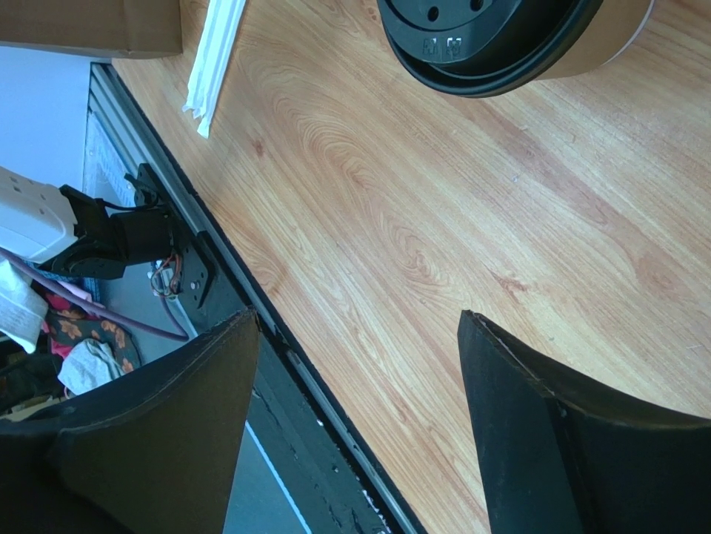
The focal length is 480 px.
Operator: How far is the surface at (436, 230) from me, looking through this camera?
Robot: ~30.7 centimeters
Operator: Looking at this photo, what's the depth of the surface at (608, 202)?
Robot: ~22.9 centimeters
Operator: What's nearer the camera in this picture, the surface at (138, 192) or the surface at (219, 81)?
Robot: the surface at (219, 81)
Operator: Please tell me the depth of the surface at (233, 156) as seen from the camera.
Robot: ~46.7 centimeters
